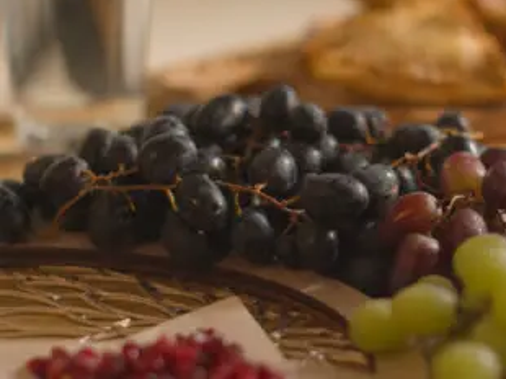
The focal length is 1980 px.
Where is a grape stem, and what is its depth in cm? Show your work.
Location: (263, 196)
Edges: (217, 182), (302, 213)
Span in pixels = √((302 − 217)² + (213 − 182)²) = 90 px
Real span ≈ 3.0 cm
Distance from the camera = focal length × real span / span in pixels = 1980 × 3.0 / 90 = 66.0 cm
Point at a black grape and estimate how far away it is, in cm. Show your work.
Location: (67, 190)
Edges: (62, 157), (74, 229)
Span in pixels = √((74 − 62)² + (229 − 157)²) = 73 px
Real span ≈ 2.5 cm
Distance from the camera = focal length × real span / span in pixels = 1980 × 2.5 / 73 = 67.8 cm
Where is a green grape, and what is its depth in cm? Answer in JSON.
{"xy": [487, 263], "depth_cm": 56.8}
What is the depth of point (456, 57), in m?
0.865
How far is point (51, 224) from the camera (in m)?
0.690
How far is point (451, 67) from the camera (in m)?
0.866
